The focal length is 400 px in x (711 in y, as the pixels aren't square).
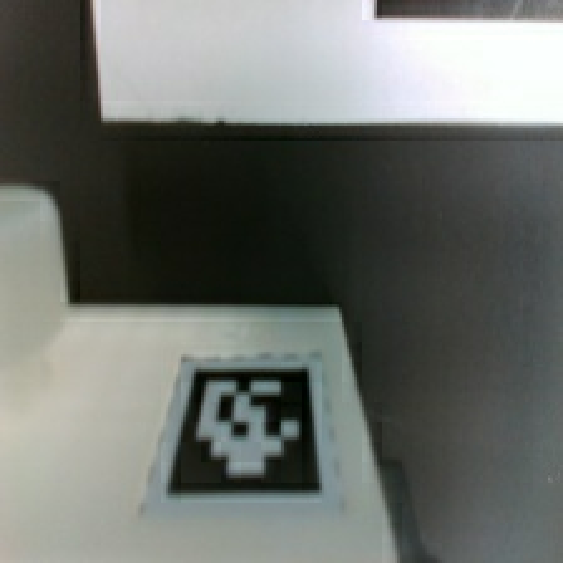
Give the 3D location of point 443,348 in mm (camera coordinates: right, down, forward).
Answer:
(36, 9, 92)

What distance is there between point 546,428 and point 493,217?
1.35 inches

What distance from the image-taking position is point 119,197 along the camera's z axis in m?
0.09

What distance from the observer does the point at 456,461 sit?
97 mm

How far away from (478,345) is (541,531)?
0.04 m

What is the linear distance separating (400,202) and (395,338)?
1.8cm

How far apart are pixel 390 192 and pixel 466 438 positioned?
40 millimetres

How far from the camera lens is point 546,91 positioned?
82 mm

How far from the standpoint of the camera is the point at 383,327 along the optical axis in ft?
0.30

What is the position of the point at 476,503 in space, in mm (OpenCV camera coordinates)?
(47, 32, 99)

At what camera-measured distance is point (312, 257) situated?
0.09 meters

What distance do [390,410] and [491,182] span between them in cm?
3.6

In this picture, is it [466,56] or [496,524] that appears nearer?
[466,56]

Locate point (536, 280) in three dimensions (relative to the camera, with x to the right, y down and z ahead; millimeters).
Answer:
(56, 0, 89)

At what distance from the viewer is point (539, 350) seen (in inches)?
3.63

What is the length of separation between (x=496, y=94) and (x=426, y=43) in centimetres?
1.6

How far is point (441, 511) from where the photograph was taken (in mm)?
99

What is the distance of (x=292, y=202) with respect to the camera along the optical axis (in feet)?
0.28

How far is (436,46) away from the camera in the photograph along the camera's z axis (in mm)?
79
